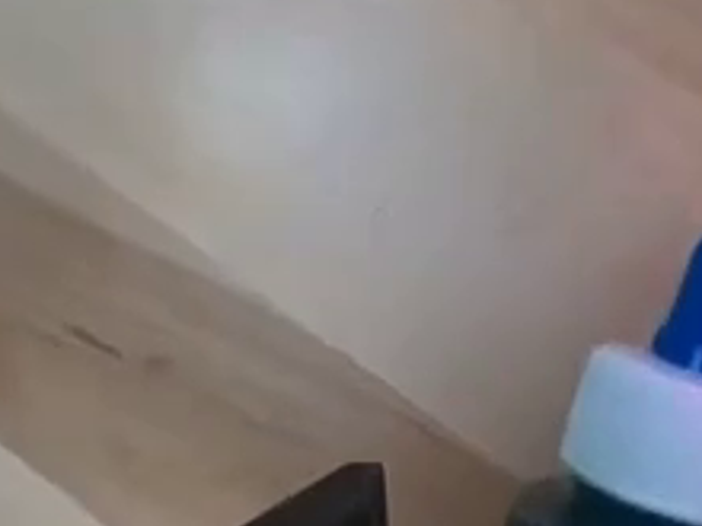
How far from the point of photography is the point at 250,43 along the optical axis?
156mm

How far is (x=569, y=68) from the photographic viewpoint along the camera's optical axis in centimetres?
13.9

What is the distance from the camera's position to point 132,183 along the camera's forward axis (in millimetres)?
163

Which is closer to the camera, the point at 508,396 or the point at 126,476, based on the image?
the point at 508,396

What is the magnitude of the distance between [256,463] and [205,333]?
2.1 cm

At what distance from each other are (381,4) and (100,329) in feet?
0.210

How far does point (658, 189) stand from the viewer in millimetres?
135

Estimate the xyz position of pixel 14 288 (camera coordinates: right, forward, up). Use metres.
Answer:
(-0.050, 0.171, -0.004)

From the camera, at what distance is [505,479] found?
5.60 inches

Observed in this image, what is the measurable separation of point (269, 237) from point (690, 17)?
0.219 ft

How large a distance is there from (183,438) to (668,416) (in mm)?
77

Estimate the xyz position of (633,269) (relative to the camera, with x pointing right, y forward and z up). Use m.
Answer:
(0.038, 0.136, -0.001)

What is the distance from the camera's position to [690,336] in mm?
116

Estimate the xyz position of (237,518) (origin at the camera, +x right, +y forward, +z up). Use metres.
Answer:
(-0.016, 0.157, -0.038)

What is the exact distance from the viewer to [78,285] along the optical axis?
166 millimetres

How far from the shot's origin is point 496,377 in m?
0.143

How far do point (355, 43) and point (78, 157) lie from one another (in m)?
0.046

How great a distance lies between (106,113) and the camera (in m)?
0.165

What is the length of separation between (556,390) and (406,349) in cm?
2.2
